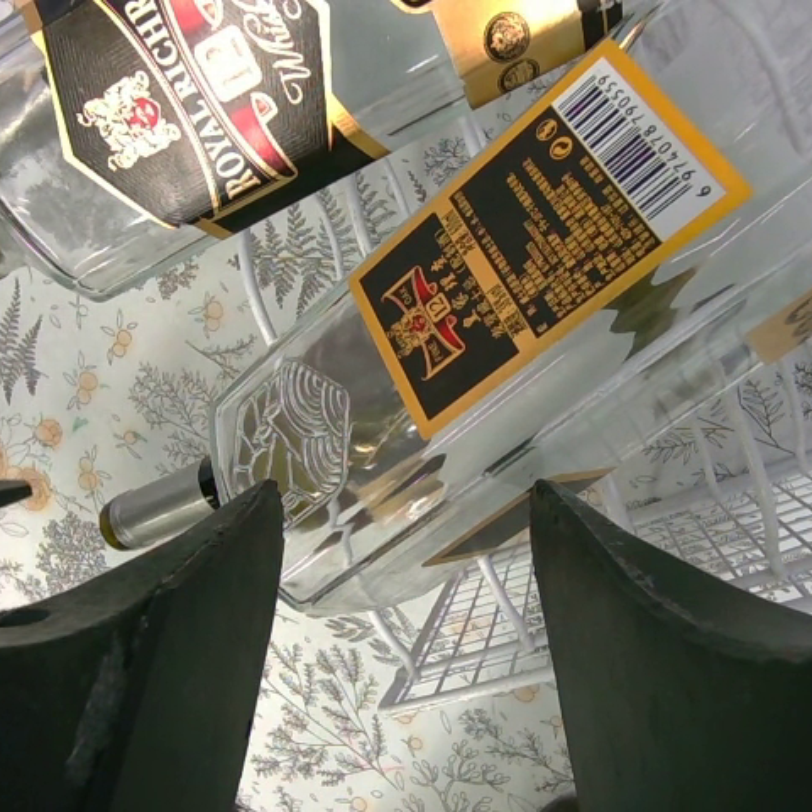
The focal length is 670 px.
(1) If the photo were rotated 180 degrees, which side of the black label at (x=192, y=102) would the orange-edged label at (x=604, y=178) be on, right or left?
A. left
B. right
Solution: A
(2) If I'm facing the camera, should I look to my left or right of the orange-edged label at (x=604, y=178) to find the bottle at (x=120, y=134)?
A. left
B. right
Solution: B
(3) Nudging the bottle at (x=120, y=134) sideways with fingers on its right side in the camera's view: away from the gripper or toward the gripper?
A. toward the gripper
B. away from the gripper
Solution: B
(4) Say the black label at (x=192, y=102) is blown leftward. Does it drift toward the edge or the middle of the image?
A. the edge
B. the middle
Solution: A
